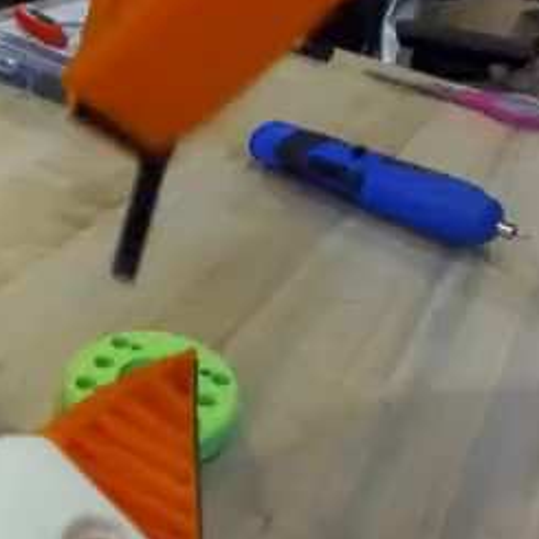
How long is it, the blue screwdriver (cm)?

The length of the blue screwdriver is about 21.9 cm.

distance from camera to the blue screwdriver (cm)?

As far as I can tell, the blue screwdriver is 57.9 cm from the camera.

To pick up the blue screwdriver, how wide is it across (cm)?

The true width of the blue screwdriver is 4.2 cm.

